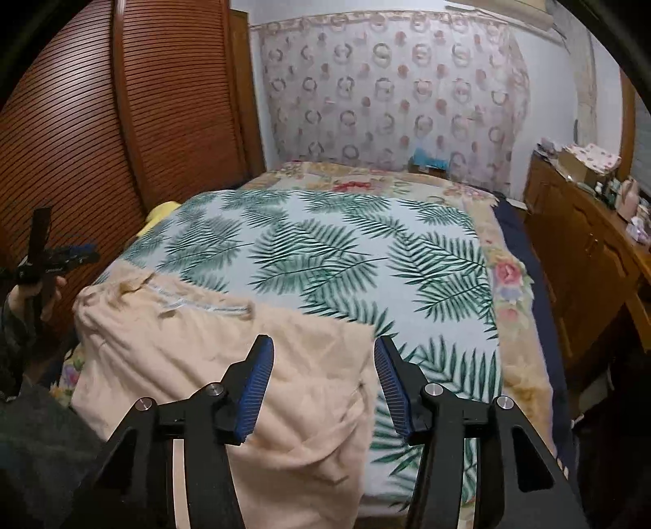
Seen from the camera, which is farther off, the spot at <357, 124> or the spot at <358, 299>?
the spot at <357, 124>
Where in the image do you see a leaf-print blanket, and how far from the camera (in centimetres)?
<325, 252>, 41 centimetres
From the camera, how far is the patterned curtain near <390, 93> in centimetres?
~159 centimetres
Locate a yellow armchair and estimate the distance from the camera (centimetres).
not in frame
